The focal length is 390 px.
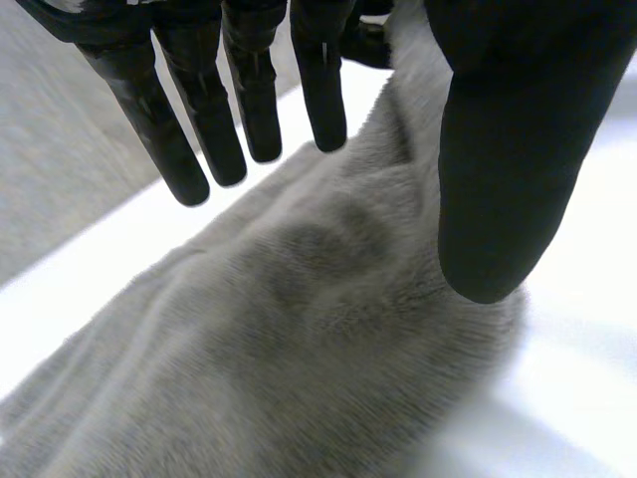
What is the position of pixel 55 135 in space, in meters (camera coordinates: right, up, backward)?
(-0.432, 0.174, -0.633)

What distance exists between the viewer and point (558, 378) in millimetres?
251

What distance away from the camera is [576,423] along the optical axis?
0.231 m

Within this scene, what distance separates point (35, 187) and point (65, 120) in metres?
0.119

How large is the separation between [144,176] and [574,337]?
0.705 metres

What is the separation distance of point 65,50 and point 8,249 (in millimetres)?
333

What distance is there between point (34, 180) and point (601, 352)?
0.767 metres

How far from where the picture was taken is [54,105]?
0.625m

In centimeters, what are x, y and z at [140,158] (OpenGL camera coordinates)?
(-32.8, 15.4, -71.5)

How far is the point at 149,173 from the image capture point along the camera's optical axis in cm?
72.9

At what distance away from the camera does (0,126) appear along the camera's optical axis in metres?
0.591

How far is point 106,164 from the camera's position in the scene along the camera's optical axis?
0.684 metres

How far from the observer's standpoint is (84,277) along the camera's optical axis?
0.537 metres

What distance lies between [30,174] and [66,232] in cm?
10.6

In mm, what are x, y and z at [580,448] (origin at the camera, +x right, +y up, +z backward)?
(149, -118, -222)

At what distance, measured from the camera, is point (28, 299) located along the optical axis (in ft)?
1.794

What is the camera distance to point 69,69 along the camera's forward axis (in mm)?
627
